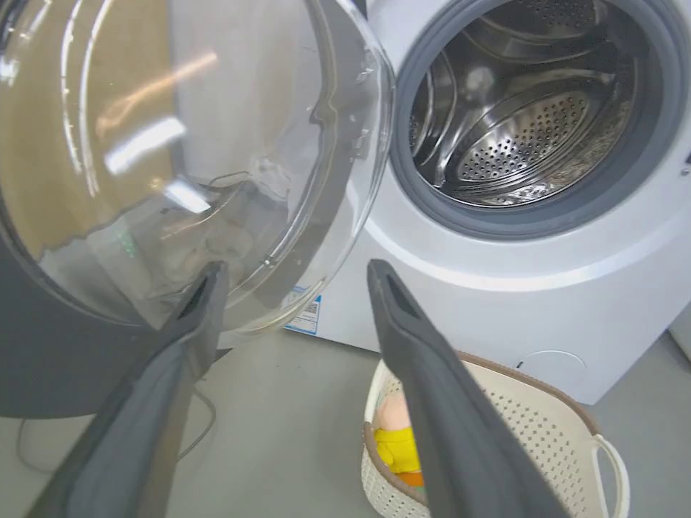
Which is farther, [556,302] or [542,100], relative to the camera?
[542,100]

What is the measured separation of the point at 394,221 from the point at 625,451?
57.9 centimetres

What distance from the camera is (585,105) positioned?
687 millimetres

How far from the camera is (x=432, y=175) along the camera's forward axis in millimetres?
881

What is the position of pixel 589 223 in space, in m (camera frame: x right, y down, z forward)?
(0.332, -0.049, 0.513)

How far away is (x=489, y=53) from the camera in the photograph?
0.703m

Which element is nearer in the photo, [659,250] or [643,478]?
[659,250]

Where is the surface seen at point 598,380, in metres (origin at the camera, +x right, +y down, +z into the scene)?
(0.432, 0.208, 0.646)

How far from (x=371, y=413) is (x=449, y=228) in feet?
0.948

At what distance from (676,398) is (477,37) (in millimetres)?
824

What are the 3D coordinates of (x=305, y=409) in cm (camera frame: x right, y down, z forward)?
(-7.3, 26.5, 61.8)

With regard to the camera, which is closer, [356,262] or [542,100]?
[356,262]

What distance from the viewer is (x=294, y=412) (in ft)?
2.002

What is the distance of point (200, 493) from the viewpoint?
1.594ft

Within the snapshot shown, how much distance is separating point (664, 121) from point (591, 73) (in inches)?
11.17

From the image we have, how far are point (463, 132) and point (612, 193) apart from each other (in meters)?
0.398

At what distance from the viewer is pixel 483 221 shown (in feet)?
1.786

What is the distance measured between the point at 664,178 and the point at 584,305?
202 millimetres

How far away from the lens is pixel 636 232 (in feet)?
1.661

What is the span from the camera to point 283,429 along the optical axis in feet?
1.917

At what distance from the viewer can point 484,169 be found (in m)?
0.831
